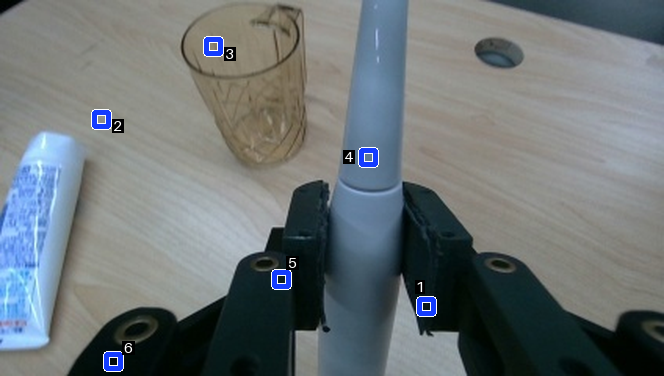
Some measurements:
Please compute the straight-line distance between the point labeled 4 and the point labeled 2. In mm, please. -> 336 millimeters.
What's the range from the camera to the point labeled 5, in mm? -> 66 millimeters.
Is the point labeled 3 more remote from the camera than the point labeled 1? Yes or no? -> Yes.
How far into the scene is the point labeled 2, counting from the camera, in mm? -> 322 millimeters.
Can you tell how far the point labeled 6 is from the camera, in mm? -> 51 millimeters.
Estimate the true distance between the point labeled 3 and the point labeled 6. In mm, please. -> 242 millimeters.
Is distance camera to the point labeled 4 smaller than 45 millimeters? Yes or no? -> No.
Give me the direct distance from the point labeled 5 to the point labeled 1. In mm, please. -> 35 millimeters.
